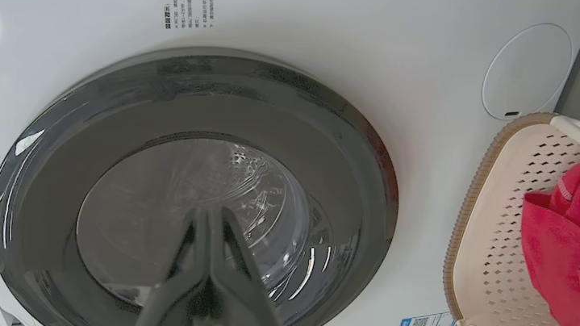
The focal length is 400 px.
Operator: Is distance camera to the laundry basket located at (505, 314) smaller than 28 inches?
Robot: yep
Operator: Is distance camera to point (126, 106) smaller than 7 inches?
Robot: nope
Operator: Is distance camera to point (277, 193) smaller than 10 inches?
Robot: nope
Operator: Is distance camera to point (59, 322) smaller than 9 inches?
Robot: nope
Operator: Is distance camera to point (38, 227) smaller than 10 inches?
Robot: nope
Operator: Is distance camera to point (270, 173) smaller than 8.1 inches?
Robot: nope
